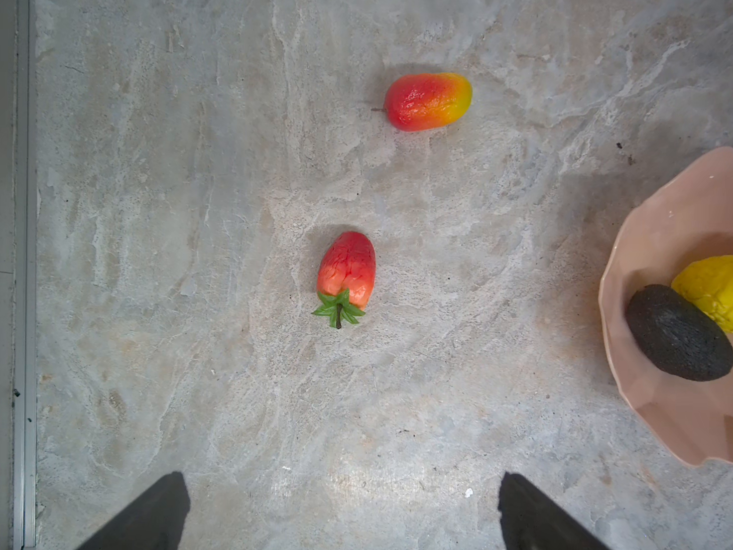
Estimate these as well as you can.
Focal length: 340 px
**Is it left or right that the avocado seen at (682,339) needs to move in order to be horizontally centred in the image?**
left

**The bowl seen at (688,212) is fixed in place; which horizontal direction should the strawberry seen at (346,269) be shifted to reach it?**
right

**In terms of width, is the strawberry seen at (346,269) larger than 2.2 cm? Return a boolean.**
True

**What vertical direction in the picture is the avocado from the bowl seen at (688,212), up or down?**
down

